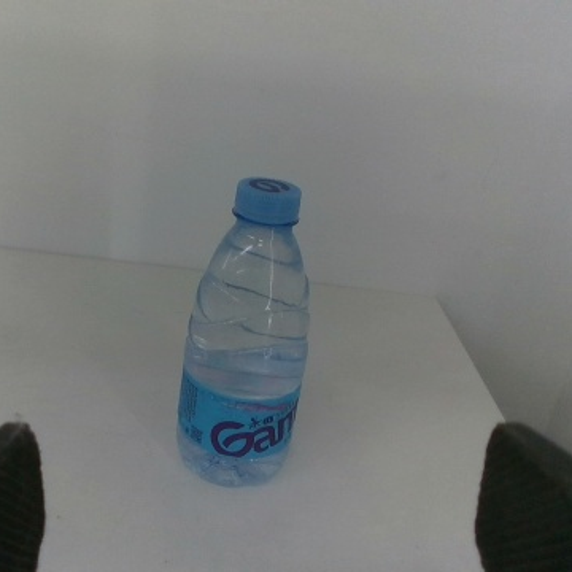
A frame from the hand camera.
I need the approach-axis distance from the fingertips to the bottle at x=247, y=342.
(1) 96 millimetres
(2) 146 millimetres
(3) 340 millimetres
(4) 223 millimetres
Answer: (4) 223 millimetres
